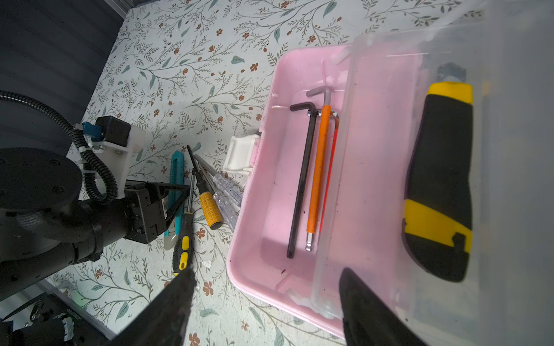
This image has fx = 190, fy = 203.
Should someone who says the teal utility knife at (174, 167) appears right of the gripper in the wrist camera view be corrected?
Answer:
yes
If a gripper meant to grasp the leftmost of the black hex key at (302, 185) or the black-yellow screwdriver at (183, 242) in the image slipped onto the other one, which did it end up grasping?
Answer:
the black hex key
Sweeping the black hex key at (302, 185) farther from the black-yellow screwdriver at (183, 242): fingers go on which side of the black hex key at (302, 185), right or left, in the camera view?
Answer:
left
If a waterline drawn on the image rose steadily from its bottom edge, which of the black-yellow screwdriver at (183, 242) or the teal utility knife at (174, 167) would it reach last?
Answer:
the teal utility knife
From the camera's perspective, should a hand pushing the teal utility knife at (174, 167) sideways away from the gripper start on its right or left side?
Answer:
right
